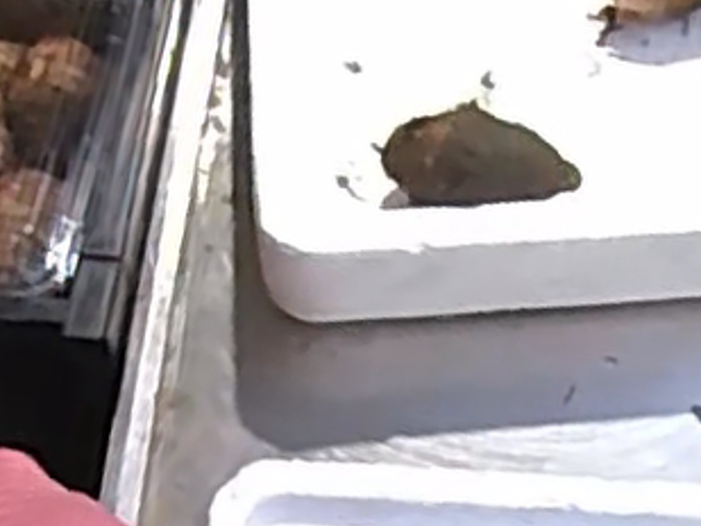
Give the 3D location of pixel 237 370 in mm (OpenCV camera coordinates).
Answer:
(-42, 40, 534)

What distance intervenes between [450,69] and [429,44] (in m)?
0.01

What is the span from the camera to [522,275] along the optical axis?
50.8 cm

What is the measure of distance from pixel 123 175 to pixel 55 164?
0.149 feet

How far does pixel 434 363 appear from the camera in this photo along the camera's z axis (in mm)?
534

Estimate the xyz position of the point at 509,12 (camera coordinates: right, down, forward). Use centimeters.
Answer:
(6.9, -10.9, 60.1)

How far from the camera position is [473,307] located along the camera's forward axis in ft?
1.72

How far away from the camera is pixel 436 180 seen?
0.51 m

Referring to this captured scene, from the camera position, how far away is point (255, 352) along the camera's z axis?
0.54 meters

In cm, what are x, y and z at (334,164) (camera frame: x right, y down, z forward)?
(-0.6, -3.9, 54.9)

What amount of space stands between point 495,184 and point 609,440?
10.2 cm

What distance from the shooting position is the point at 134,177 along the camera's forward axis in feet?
1.83

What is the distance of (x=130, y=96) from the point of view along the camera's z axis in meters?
0.59

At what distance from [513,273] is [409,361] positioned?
0.191 feet

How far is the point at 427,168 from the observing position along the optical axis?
511 millimetres

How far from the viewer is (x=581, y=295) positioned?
528 millimetres
